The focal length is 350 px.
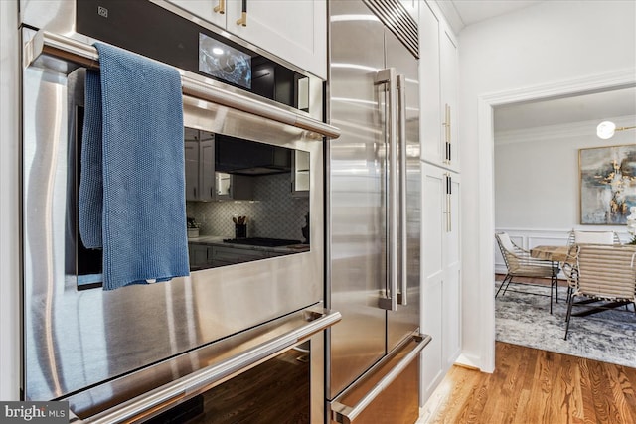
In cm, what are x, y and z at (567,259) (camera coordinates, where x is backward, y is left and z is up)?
(-389, -278, -53)

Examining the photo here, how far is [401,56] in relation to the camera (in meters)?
1.68

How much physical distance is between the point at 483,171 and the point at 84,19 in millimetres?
2643

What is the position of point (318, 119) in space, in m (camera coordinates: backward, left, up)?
(-1.11, 0.00, 0.29)

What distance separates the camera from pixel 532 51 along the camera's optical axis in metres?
2.49

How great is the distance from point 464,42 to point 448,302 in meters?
2.01

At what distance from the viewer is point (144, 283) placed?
22.1 inches

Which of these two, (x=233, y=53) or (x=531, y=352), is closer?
(x=233, y=53)

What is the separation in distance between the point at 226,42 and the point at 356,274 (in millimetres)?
858

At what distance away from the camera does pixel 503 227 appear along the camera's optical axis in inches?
268

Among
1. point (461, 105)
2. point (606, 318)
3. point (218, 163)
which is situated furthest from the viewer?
point (606, 318)

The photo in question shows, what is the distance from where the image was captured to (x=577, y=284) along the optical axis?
139 inches

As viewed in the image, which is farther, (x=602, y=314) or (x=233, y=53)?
(x=602, y=314)

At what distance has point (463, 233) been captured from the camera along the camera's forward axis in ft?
9.00

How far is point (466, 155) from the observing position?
2.73 meters

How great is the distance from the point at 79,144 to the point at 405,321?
152 cm

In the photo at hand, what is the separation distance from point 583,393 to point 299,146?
267 centimetres

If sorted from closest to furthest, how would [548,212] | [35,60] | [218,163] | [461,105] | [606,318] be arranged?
[35,60] → [218,163] → [461,105] → [606,318] → [548,212]

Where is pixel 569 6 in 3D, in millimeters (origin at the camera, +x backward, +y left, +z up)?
(-2336, -1681, 1373)

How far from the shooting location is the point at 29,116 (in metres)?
0.52

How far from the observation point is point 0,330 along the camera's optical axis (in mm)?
494

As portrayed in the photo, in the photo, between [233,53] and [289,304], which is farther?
[289,304]

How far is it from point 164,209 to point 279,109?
0.38 meters
